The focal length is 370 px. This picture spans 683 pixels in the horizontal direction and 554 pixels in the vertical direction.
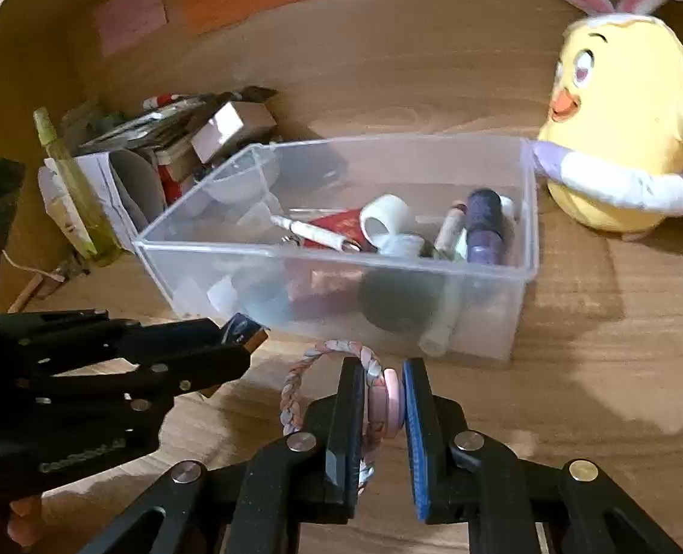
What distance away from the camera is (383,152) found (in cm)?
29.4

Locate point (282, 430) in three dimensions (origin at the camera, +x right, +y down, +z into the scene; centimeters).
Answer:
(-3.4, 8.4, 19.1)

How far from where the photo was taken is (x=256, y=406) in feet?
0.679

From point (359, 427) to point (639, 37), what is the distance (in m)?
0.279

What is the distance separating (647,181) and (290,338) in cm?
25.0

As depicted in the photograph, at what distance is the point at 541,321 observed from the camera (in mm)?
203

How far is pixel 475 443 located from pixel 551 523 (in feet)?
0.088

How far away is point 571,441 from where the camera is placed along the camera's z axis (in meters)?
0.142

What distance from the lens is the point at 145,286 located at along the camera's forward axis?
34.3cm

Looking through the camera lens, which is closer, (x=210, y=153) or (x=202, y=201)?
(x=202, y=201)

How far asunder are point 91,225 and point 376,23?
397 millimetres

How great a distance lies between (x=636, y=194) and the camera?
0.163 meters

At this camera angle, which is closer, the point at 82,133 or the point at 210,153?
the point at 210,153

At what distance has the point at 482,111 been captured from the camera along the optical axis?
13.22 inches

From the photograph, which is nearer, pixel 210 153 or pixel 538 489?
pixel 538 489

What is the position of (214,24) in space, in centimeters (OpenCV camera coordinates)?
(-16.0, -29.9, 35.1)

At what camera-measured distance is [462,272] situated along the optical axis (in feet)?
0.486

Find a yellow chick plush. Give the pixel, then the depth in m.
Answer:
[626, 132], 0.169 m

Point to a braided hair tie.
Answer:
(324, 378)
